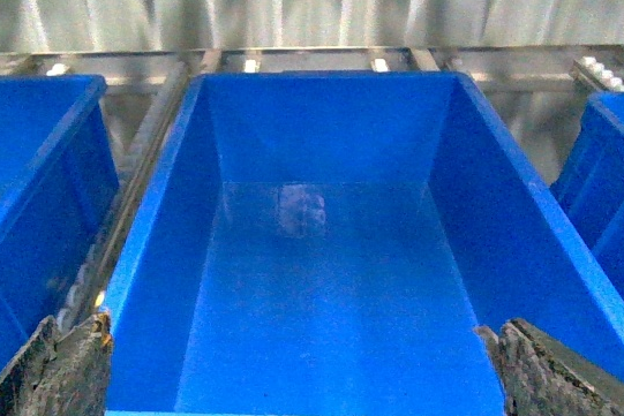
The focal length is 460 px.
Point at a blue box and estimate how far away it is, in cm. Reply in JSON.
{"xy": [333, 224], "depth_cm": 65.8}
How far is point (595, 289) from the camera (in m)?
0.317
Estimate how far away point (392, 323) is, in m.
0.520
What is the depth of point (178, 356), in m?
0.468
